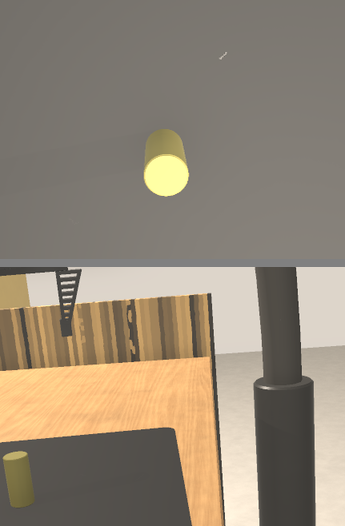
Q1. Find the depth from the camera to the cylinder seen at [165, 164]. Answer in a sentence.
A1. From where the picture was taken, the cylinder seen at [165, 164] is about 0.217 m away.

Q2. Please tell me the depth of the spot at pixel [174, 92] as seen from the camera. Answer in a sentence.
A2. Relative to the camera, the spot at pixel [174, 92] sits at a depth of 0.257 m.

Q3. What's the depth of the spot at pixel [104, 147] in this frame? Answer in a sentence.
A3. From where the picture was taken, the spot at pixel [104, 147] is about 0.265 m away.

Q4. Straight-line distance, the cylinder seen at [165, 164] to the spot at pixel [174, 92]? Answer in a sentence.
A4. The distance of the cylinder seen at [165, 164] from the spot at pixel [174, 92] is about 0.057 m.

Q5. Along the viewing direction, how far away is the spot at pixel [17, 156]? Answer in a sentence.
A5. The spot at pixel [17, 156] appears at a camera distance of 0.264 m.

